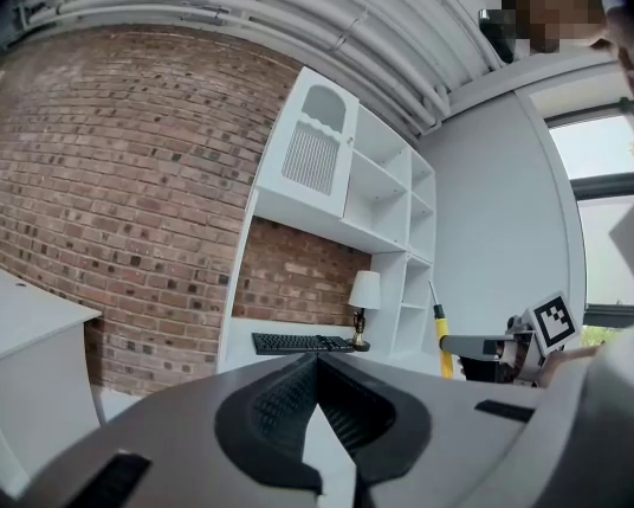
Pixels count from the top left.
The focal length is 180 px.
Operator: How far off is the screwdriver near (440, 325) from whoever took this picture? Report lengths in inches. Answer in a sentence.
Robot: The screwdriver near (440, 325) lies at roughly 9.2 in from the camera.
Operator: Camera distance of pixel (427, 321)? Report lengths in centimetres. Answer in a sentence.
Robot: Looking through the camera, pixel (427, 321) is about 111.0 cm away.
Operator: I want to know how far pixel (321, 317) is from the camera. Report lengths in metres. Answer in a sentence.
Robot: The camera sees pixel (321, 317) at a depth of 0.912 m.
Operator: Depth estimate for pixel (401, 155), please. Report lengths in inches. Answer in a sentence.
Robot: In this image, the depth of pixel (401, 155) is roughly 37.1 in.
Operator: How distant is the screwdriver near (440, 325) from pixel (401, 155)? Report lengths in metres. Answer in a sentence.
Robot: The actual distance between pixel (401, 155) and the screwdriver near (440, 325) is close to 1.037 m.
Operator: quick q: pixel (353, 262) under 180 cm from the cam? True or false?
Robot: True
